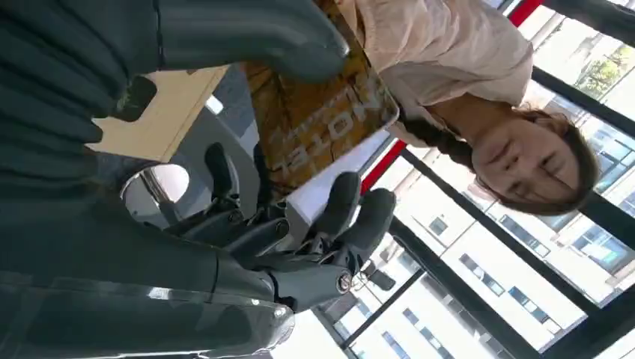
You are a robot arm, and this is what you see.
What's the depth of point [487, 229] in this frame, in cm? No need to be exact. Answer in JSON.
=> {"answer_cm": 288}
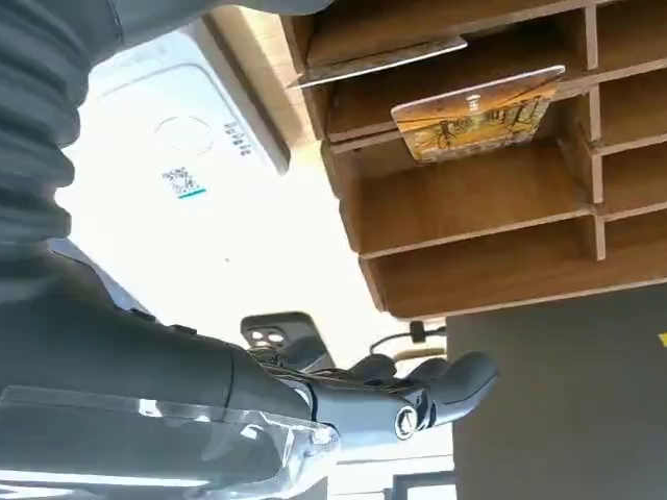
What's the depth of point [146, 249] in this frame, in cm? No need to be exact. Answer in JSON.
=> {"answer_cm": 40}
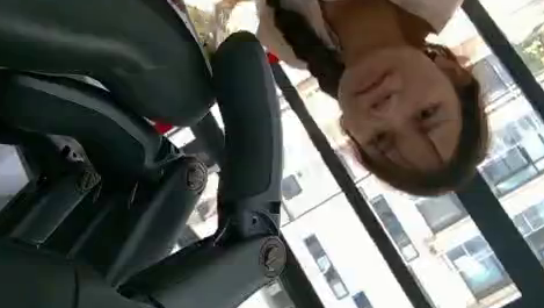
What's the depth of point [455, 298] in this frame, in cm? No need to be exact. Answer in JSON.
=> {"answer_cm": 305}
